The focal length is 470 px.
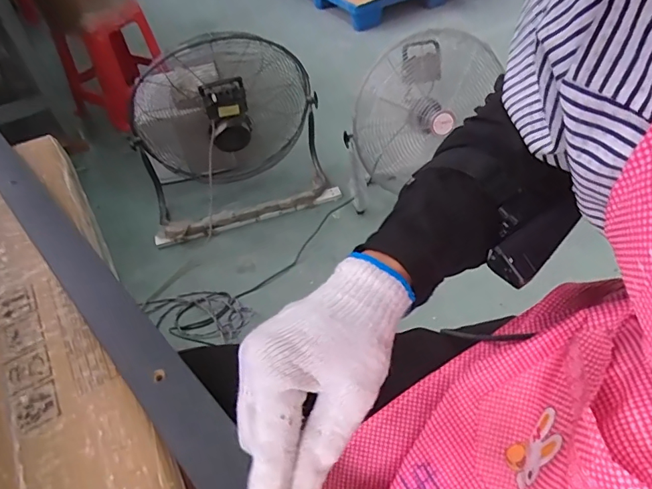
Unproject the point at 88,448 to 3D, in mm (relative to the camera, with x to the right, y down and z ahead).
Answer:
(-156, 134, 309)

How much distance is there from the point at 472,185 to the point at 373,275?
0.322 ft

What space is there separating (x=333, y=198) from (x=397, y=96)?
424 mm

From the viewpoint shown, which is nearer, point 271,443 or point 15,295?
point 271,443

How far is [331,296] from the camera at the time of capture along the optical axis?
276mm

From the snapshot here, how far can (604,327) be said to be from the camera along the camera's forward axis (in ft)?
1.03

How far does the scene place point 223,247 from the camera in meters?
1.56

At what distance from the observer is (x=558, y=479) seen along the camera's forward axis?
0.874ft

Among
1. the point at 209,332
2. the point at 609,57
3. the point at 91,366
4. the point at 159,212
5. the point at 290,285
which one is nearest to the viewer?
the point at 609,57

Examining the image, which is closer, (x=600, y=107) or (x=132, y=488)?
(x=600, y=107)

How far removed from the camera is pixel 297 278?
1.44m

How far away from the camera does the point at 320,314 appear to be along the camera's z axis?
0.26m

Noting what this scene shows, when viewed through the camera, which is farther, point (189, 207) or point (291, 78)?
point (189, 207)

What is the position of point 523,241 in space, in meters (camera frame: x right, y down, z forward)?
(0.131, -0.002, 0.313)

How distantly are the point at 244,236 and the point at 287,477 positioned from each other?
1.36m

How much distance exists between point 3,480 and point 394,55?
1.37 m

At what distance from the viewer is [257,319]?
132.5cm

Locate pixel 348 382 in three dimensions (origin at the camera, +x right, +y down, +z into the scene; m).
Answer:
(0.012, 0.073, 0.250)

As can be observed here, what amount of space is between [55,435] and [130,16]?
1.92 metres

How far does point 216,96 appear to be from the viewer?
4.314ft

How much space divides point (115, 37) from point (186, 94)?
1.680 ft

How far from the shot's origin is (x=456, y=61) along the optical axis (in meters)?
1.38

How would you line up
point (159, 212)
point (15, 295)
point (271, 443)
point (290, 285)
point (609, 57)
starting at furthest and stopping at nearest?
point (159, 212), point (290, 285), point (15, 295), point (271, 443), point (609, 57)
